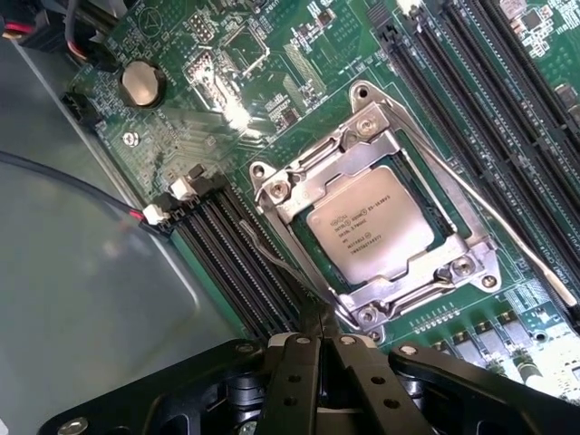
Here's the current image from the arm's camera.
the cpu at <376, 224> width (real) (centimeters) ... 4
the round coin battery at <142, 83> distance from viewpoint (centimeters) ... 17
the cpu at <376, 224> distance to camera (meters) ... 0.15
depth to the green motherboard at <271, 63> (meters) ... 0.15
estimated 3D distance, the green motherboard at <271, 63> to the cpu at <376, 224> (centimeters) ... 8
